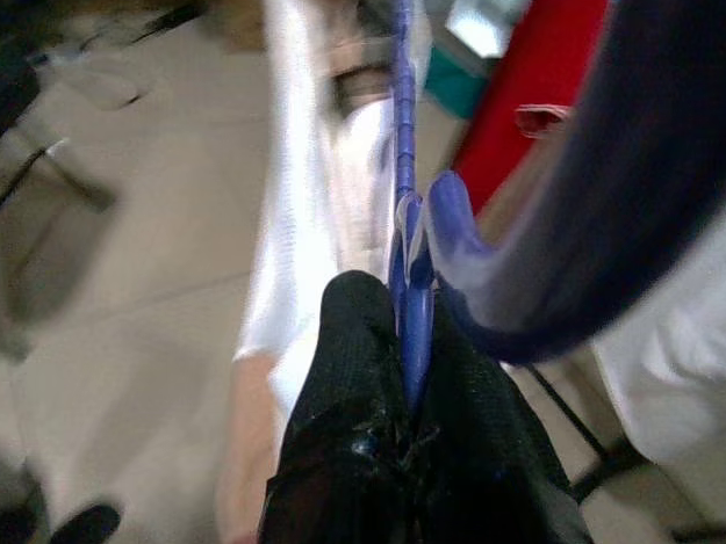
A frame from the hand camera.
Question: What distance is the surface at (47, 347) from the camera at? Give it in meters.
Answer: Looking through the camera, the surface at (47, 347) is about 0.854 metres away.

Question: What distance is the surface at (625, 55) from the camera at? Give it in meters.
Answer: Looking through the camera, the surface at (625, 55) is about 0.044 metres away.

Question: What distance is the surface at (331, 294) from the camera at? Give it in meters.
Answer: Looking through the camera, the surface at (331, 294) is about 0.083 metres away.

